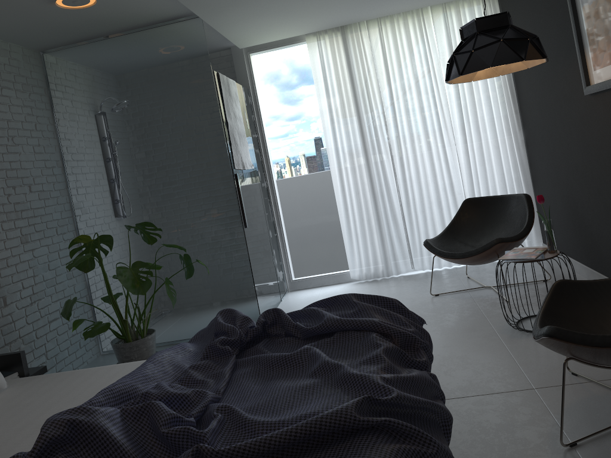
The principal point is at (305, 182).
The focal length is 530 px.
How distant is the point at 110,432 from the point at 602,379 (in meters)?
2.16

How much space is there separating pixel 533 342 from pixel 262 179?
2947mm

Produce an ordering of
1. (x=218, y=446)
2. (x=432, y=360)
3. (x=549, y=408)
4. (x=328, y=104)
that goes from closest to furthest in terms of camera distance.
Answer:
(x=218, y=446) → (x=432, y=360) → (x=549, y=408) → (x=328, y=104)

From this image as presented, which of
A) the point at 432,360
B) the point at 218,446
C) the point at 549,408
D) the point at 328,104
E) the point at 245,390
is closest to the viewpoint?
the point at 218,446

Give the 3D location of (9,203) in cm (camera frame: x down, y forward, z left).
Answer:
(15, 365, 205)

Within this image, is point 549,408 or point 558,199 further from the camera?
point 558,199

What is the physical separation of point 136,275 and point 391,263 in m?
2.70

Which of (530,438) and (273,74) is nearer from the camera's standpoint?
(530,438)

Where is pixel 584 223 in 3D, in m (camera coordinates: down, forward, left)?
(0.30, 3.83, -2.03)

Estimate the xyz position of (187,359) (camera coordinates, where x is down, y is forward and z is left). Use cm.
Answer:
(71, 210, 47)

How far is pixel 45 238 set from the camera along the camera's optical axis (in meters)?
3.96

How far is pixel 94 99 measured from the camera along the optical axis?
169 inches

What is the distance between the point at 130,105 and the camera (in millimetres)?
4250

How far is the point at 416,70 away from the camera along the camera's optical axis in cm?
500

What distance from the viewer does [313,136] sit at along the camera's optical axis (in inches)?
210

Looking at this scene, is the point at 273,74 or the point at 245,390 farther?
the point at 273,74

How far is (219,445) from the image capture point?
4.75 feet

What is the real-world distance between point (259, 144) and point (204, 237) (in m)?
1.42

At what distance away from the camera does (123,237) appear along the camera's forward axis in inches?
170

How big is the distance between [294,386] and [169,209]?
283 cm

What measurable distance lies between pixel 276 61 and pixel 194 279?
2362 millimetres

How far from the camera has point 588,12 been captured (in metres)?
3.11

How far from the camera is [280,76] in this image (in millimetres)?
5341
